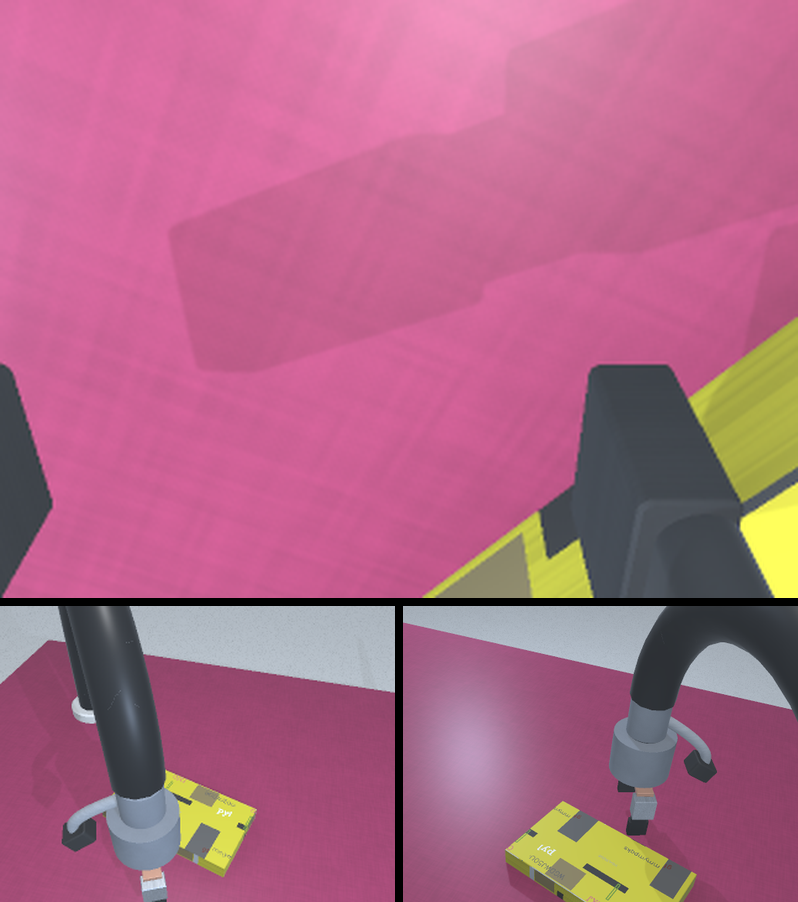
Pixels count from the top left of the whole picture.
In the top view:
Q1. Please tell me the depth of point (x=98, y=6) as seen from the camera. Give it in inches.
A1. 3.8 inches.

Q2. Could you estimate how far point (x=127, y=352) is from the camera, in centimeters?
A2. 12.6 centimeters.

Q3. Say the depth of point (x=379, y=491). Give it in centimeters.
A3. 14.1 centimeters.

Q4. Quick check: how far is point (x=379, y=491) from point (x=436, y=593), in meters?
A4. 0.027 meters.

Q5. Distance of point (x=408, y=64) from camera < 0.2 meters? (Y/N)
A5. Y.

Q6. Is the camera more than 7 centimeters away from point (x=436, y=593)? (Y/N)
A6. Y.

